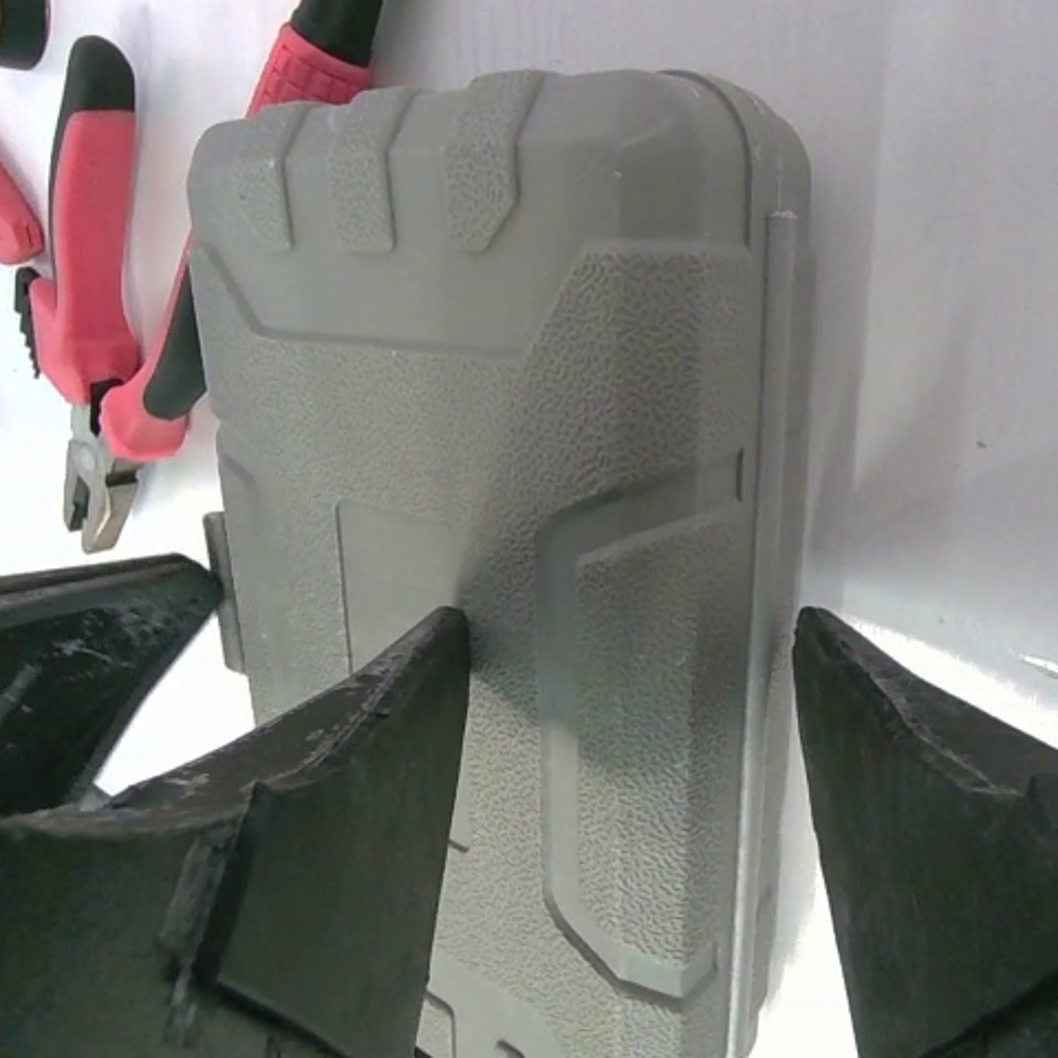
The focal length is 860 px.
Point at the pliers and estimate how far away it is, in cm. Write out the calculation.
Pixel: (71, 309)
Opposite edges: (73, 47), (81, 545)
Size in the image = sqrt((81 - 73)^2 + (545 - 47)^2) = 498 px
Physical size ≈ 15.6 cm
Depth = focal length * physical size / size in the image = 860 * 15.6 / 498 = 26.9 cm
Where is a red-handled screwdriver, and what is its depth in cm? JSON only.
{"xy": [320, 60], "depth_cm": 18.0}
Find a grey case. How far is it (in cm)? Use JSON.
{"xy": [501, 309], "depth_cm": 12.0}
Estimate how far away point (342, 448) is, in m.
0.150
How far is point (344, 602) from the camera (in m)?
0.160
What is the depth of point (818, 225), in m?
0.140
